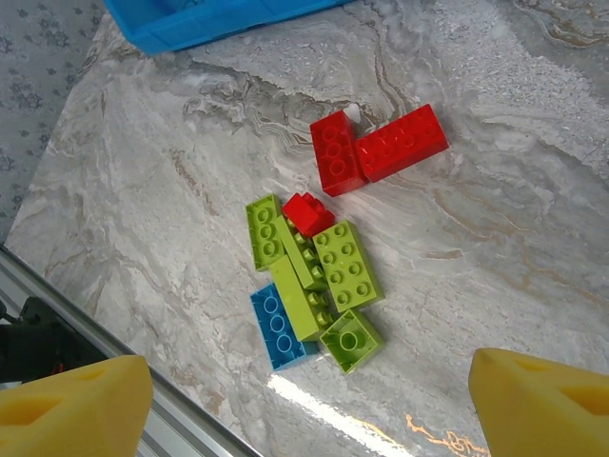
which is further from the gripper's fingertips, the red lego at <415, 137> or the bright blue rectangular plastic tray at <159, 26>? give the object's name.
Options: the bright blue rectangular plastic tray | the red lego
the bright blue rectangular plastic tray
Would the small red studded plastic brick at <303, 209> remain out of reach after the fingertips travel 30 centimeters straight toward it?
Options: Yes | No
No
